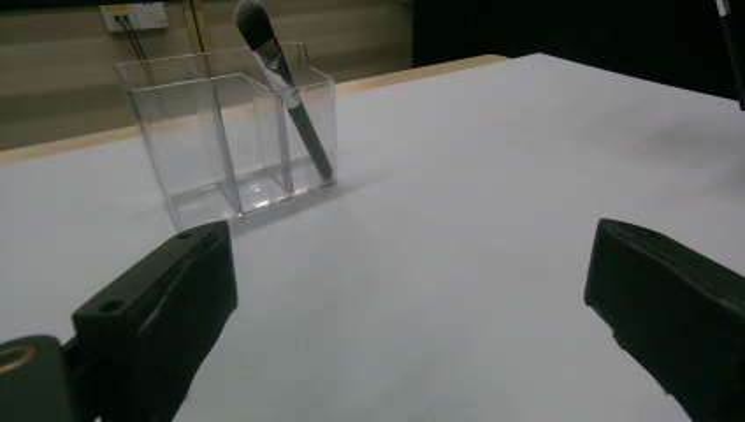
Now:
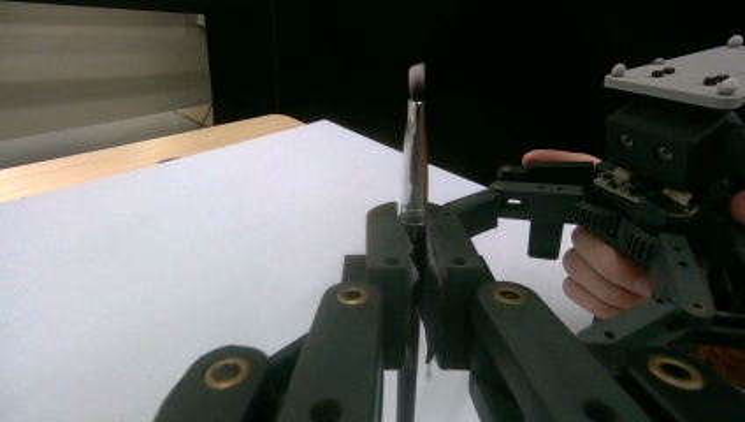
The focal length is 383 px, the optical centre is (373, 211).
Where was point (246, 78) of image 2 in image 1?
[442, 43]
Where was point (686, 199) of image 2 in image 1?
out of view
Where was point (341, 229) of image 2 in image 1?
[569, 120]
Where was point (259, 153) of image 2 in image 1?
[486, 75]
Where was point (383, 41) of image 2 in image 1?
out of view
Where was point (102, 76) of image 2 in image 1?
[327, 52]
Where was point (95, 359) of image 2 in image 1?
[419, 164]
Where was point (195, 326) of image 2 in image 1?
[473, 158]
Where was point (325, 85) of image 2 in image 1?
[520, 41]
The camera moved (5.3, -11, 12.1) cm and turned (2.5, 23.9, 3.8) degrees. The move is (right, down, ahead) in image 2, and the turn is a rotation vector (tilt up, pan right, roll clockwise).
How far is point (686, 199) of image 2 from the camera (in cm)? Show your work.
Match in image 1: out of view, so can't triangulate
Depth ≈ 16.8 cm
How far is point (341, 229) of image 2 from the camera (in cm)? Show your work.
Match in image 1: (569, 120)
Lens distortion: small
Without the rotation = (569, 120) rotated by (-2.5, -23.9, -3.8) degrees = (389, 140)
Parallax in y = 140 − 229 = -89 px
Pixels from centre = 140 − 211 = -71 px
Depth = (focal length × move down − pixels from centre × move ahead) / parallax = (383 × (-11) − (-71) × 12.1) / (-89) = (-4213 − (-859.1)) / (-89) = -3353.9 / (-89) = 37.7 cm
